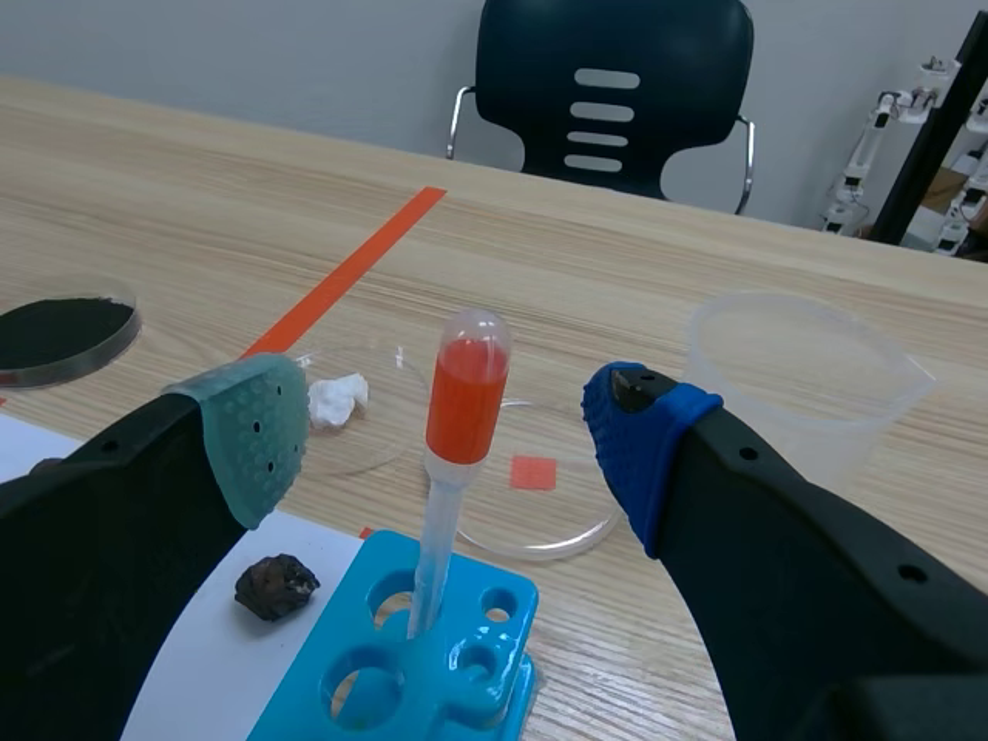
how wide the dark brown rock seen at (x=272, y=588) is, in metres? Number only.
0.023
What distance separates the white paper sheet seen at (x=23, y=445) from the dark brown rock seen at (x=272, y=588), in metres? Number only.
0.159
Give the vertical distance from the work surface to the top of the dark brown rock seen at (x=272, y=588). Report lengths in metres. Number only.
0.021
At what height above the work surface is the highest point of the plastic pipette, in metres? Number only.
0.162
